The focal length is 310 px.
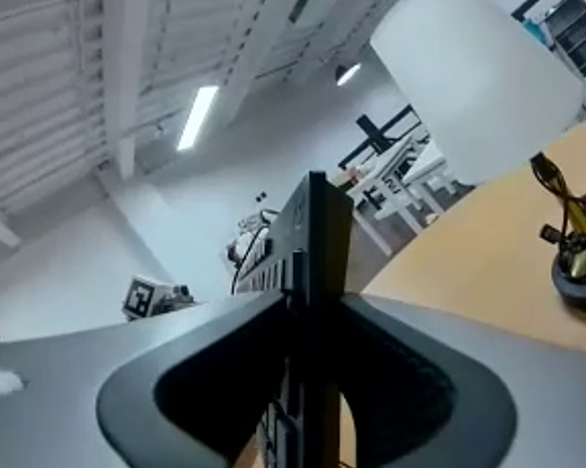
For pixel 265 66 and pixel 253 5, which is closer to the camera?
pixel 253 5

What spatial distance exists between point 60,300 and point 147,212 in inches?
57.45

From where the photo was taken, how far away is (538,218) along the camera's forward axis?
0.449 meters

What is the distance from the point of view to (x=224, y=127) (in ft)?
14.985

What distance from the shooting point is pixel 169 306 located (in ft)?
1.638

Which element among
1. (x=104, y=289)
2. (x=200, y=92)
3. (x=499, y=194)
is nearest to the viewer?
(x=499, y=194)

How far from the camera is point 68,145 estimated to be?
9.103 feet

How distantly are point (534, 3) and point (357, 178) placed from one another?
6.989 ft

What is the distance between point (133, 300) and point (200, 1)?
9.198 ft

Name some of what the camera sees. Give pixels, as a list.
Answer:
- keyboard [306,348]

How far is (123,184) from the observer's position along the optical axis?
361.1 centimetres

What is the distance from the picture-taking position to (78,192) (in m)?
3.472

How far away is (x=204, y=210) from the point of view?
14.079 ft

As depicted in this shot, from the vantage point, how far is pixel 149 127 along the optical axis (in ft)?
9.913

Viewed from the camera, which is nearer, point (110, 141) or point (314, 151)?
point (110, 141)

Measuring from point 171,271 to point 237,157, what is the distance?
6.579 ft

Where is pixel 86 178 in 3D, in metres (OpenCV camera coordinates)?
(-2.642, -0.568, 3.535)

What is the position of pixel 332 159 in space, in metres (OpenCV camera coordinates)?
(0.705, -1.304, 5.325)
